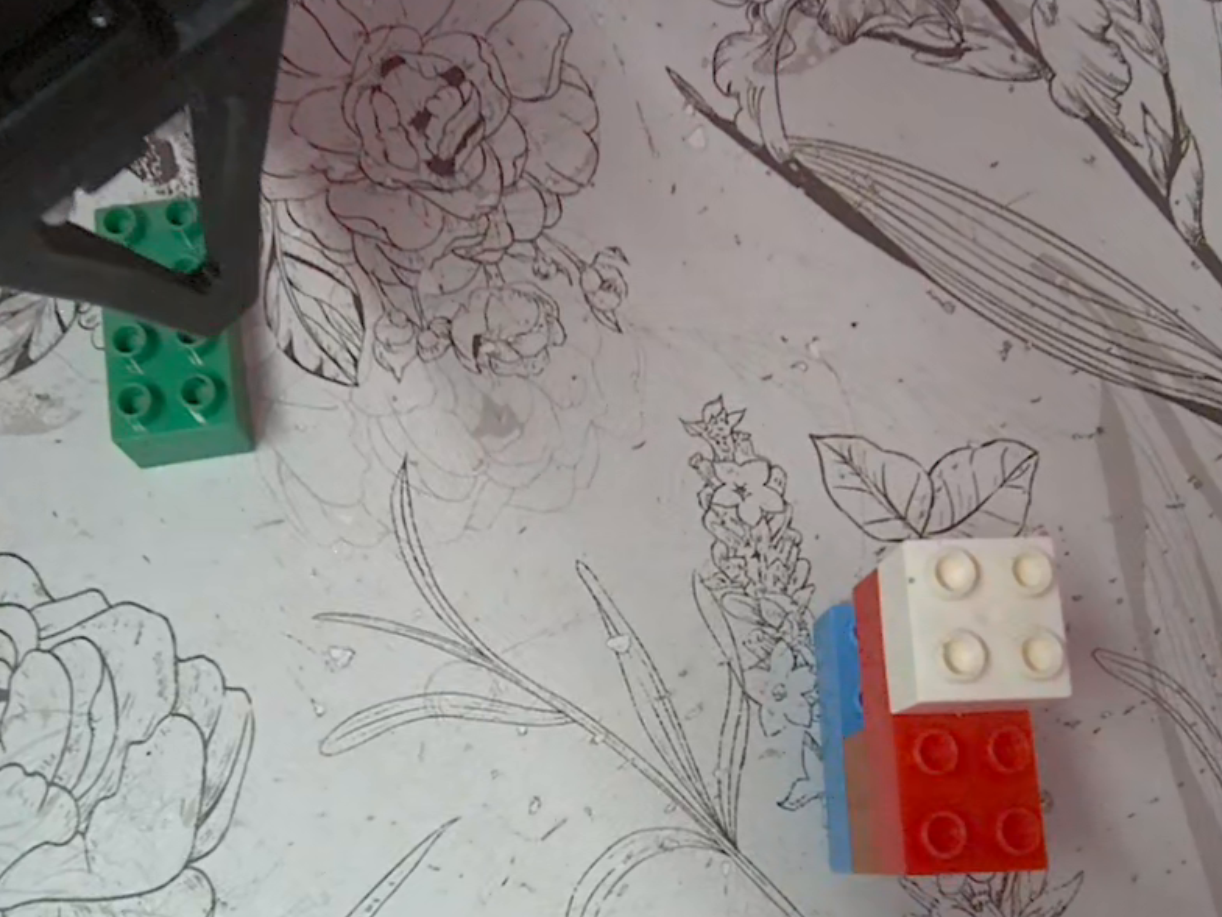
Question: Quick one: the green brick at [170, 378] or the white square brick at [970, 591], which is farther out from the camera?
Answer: the green brick

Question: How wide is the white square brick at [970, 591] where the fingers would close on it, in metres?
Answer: 0.036 m

